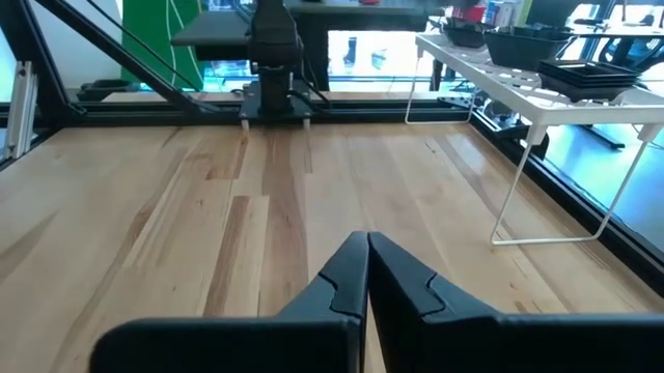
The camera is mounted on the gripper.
The point at (451, 328) appears at a camera distance of 4.9 cm.
From where the picture was taken, the point at (392, 207) is about 40.9 cm away.
From the viewpoint of this photo, the point at (643, 249) is 33.2 cm away.
Between the point at (73, 121) and the point at (299, 197), the object deeper in the scene is the point at (73, 121).
